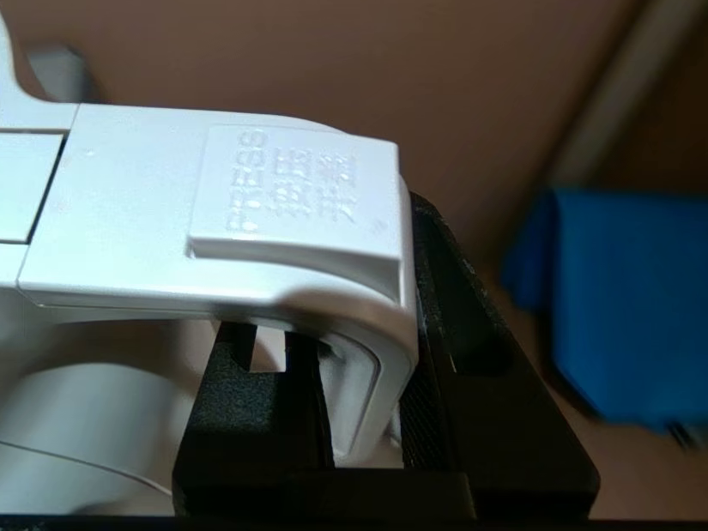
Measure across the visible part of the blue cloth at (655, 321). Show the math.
Actual size ~ 23.1 cm
Endpoints: (649, 424), (663, 197)
Apparent size = sqrt((663 - 649)**2 + (424 - 197)**2) = 227 px
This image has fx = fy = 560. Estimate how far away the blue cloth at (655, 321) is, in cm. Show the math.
Distance from the camera = focal length * actual size / apparent size = 560 * 23.1 / 227 = 57.0 cm
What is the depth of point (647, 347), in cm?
54.6
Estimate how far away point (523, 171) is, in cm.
63.1
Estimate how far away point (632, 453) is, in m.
0.563
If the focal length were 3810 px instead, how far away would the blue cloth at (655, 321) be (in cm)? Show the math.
Distance from the camera = focal length * actual size / apparent size = 3810 * 23.1 / 227 = 387.7 cm
